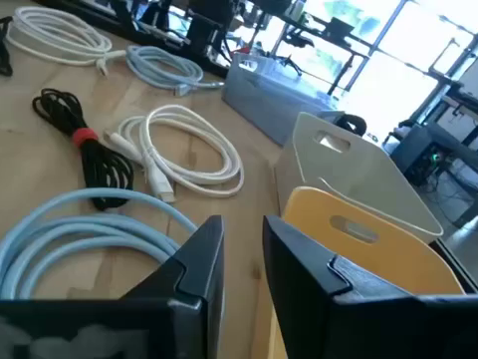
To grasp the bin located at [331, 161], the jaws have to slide right.
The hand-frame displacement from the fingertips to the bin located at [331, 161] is 151 mm right, 86 mm down and 351 mm forward.
